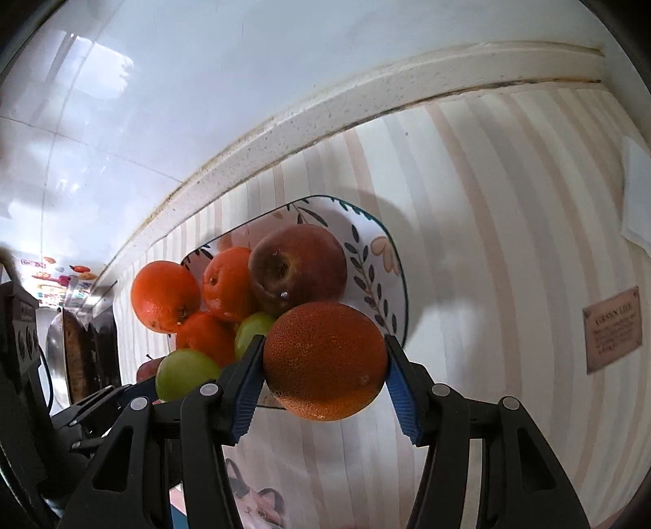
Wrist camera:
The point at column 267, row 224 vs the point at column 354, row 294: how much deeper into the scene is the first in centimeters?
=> 3.0 cm.
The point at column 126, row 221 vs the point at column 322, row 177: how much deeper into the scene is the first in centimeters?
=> 8.5 cm.
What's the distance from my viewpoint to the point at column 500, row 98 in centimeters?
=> 14.1 cm.
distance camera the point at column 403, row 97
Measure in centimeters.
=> 17.6 cm.
